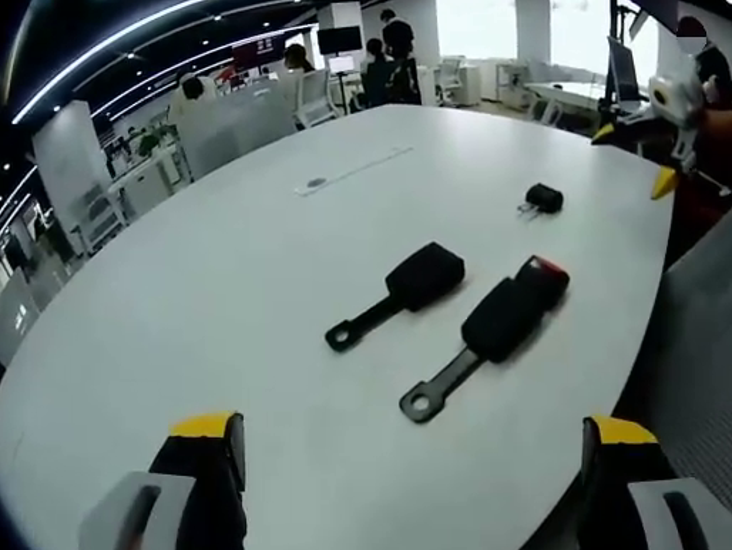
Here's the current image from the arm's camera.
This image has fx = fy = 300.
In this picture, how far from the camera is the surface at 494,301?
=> Somewhere near 249 mm.
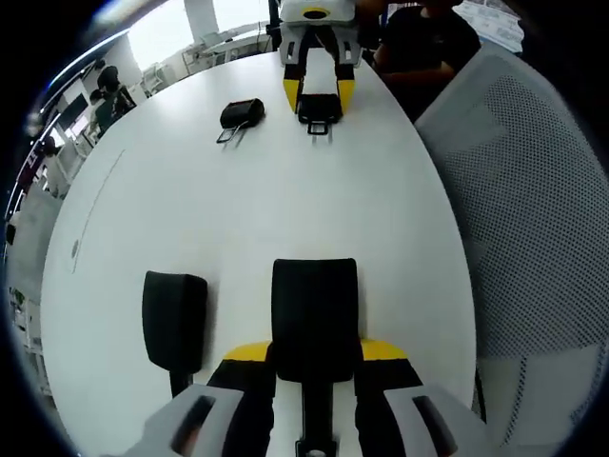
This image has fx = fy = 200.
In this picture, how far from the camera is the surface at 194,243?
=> Somewhere near 157 mm.
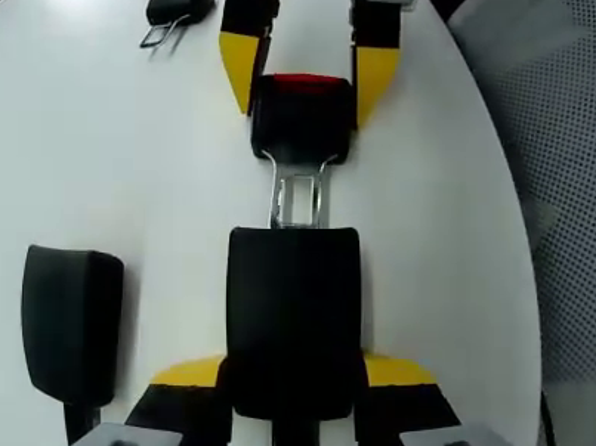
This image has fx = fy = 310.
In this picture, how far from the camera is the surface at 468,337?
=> Somewhere near 128 mm.
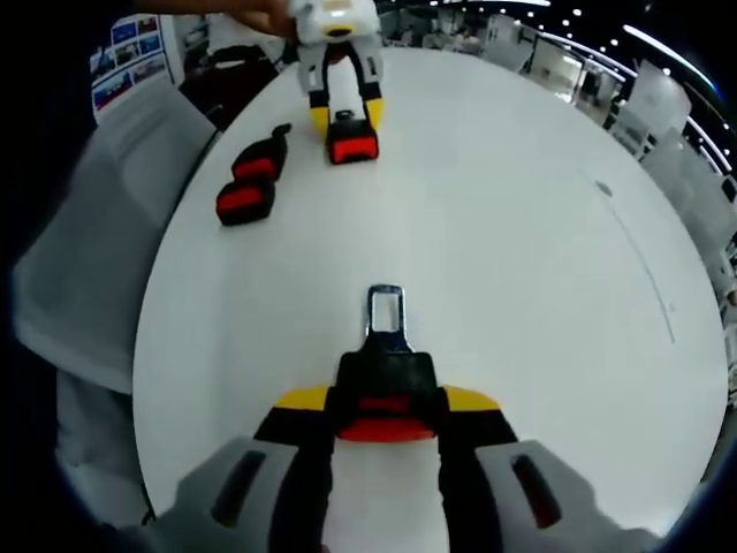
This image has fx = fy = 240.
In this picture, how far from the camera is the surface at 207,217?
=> Somewhere near 204 mm.
